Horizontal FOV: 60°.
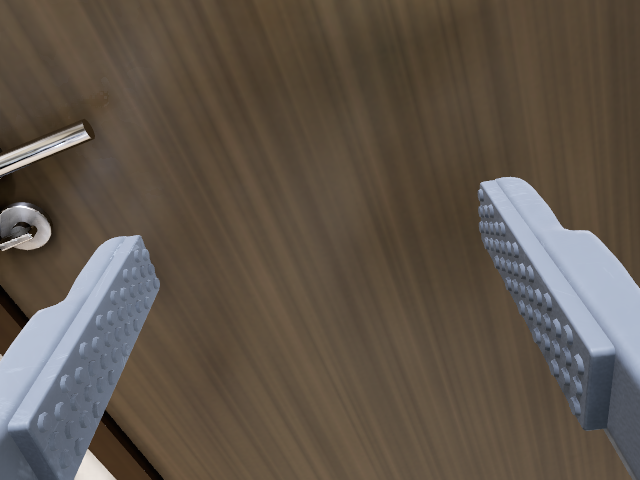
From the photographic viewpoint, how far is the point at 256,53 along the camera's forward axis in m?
0.53

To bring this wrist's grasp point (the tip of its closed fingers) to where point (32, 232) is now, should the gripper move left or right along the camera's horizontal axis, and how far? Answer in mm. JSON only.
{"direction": "left", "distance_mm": 281}

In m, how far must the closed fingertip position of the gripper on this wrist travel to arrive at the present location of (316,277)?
0.53

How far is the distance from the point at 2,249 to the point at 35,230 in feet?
0.11

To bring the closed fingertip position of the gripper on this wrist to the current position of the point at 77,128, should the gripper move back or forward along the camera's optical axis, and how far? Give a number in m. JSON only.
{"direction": "forward", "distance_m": 0.333}

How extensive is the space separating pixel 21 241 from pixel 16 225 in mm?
24

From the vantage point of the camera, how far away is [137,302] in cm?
12.5

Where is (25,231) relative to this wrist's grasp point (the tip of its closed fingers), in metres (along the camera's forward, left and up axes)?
(0.409, 0.288, 0.007)

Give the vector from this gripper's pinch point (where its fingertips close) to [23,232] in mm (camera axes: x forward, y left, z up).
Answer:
(409, 290, 6)

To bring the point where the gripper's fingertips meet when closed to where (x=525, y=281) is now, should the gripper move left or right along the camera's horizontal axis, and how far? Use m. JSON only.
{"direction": "right", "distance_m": 0.040}

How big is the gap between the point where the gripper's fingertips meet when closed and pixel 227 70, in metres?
0.43

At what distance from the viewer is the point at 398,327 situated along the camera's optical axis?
0.72 metres

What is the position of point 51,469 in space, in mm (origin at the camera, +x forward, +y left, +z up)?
(86, 42, -36)

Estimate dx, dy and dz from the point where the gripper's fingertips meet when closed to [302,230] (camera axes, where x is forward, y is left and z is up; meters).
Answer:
(0.494, 0.018, 0.010)

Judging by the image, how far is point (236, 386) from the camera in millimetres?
730

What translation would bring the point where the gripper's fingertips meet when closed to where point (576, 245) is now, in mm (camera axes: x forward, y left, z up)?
(-38, -47, -2)

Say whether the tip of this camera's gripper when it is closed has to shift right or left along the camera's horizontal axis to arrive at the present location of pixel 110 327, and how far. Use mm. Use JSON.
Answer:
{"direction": "left", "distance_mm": 40}

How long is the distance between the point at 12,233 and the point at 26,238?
2.5 centimetres

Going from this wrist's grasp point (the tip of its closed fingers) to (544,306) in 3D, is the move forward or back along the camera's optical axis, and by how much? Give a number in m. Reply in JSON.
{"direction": "back", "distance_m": 0.044}

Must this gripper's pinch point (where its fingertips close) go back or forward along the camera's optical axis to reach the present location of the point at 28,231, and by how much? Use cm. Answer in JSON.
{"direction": "forward", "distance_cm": 40.7}
